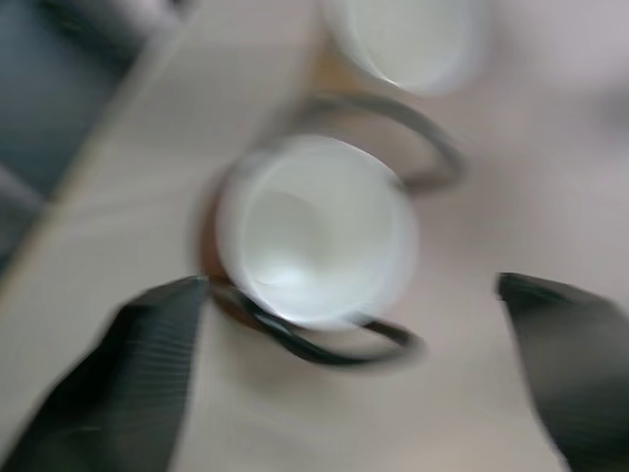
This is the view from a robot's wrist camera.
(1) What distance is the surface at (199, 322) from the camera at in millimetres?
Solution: 100 millimetres
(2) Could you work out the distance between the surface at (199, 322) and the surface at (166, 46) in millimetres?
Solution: 210 millimetres
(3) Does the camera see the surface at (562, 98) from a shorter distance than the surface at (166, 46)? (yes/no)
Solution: no
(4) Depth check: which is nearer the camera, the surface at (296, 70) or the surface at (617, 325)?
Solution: the surface at (617, 325)
